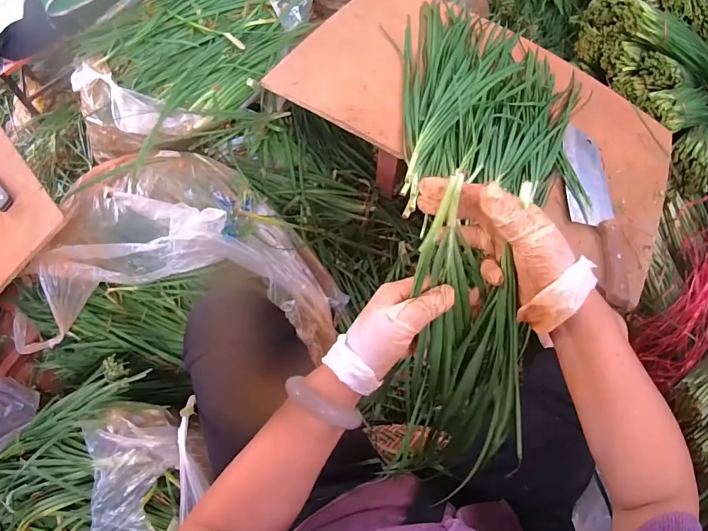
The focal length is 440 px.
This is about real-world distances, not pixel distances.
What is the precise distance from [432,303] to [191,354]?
32.1cm

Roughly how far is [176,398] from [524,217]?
66.0 centimetres

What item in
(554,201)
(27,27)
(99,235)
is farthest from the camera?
(27,27)

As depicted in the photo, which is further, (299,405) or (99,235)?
(99,235)

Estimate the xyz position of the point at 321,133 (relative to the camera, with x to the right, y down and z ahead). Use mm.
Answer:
(-67, -285, 913)

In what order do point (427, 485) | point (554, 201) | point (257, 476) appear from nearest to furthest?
point (257, 476) < point (427, 485) < point (554, 201)

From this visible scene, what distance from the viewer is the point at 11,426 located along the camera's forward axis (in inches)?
21.23

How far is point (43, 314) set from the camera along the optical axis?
68.2 cm

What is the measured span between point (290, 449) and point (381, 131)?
1.501 feet

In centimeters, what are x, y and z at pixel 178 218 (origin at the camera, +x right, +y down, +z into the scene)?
(-25.7, -6.8, 60.4)

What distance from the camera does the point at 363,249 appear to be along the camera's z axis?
829mm

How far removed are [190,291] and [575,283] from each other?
578 millimetres

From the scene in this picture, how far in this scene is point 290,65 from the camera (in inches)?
26.31

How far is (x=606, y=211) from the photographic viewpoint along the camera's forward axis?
22.26 inches

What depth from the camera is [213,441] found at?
48.7 centimetres

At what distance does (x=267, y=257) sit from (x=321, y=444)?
1.162 feet

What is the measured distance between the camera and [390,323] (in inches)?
13.64

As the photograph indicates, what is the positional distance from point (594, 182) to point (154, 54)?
83.6cm

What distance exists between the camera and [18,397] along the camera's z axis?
1.838 feet

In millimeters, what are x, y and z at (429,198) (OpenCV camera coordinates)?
(61, -53, 347)

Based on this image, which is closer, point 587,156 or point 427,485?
point 427,485

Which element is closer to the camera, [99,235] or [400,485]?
[400,485]

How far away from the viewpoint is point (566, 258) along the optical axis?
29.0 centimetres
